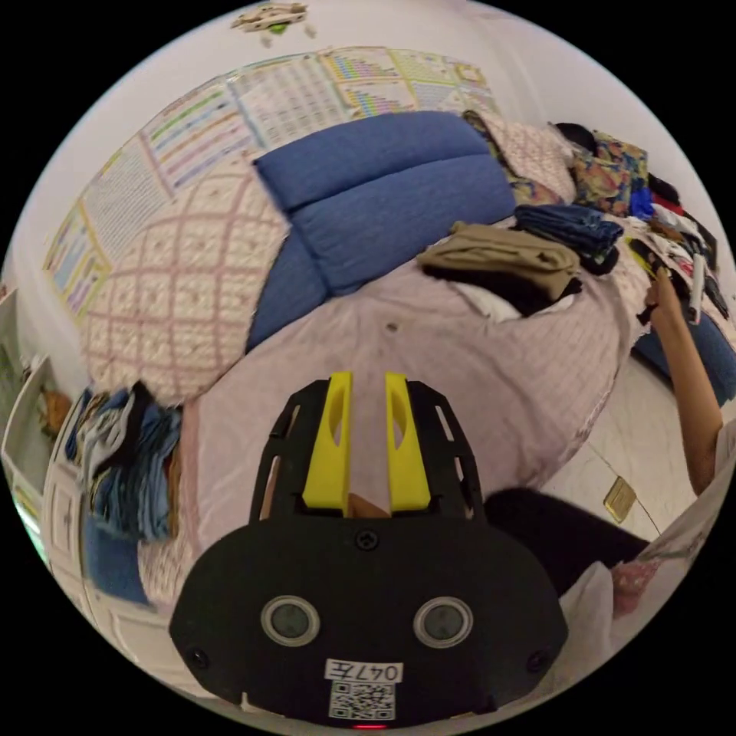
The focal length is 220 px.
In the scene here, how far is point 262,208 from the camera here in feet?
1.608

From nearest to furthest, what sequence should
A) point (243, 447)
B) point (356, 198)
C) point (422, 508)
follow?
point (422, 508) < point (243, 447) < point (356, 198)

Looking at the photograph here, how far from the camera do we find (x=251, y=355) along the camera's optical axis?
653 mm

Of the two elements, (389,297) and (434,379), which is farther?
(389,297)

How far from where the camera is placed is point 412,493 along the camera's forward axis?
0.213ft

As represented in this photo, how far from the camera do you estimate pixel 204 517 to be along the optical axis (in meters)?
0.354

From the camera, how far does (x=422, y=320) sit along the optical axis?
507mm

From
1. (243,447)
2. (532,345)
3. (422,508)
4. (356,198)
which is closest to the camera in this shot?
(422,508)

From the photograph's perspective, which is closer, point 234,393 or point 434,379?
point 434,379

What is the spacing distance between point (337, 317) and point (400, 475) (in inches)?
24.20

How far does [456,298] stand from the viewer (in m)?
0.514

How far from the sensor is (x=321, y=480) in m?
0.068

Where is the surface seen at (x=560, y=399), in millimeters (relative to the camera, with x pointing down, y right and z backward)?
(40, 322, -284)

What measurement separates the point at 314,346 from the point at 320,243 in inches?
13.52

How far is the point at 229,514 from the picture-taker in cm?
34.7

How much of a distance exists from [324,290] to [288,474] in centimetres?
73.9

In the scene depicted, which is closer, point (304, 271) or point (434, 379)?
point (434, 379)

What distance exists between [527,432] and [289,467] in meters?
0.349

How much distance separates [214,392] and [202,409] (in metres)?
0.073

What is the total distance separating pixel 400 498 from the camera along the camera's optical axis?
0.064 m

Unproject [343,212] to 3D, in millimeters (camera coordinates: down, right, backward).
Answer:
(-519, -92, -569)

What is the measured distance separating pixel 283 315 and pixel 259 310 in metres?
0.081

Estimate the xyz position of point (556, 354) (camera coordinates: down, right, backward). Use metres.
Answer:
(-0.042, 0.363, -0.329)
